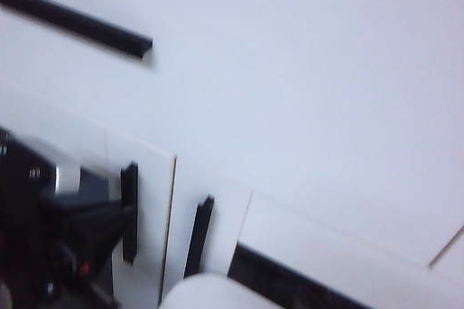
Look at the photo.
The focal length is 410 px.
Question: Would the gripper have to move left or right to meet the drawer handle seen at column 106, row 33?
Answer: Left

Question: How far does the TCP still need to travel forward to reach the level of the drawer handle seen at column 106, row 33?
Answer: 0.212 m

